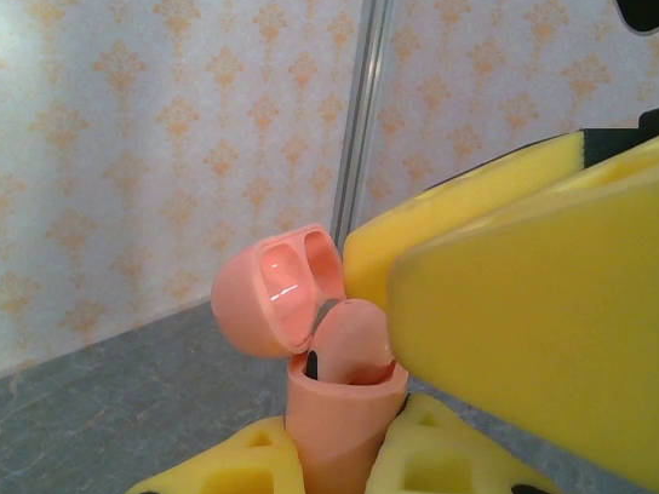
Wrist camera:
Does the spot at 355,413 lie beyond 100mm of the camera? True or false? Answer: false
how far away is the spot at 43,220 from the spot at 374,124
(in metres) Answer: approx. 0.540m
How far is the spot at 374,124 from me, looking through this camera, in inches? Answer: approx. 33.2in
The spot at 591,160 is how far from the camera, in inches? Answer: approx. 4.1in
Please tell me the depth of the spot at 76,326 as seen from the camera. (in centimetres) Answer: approx. 61.7cm
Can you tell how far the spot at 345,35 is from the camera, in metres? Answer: approx. 0.767m
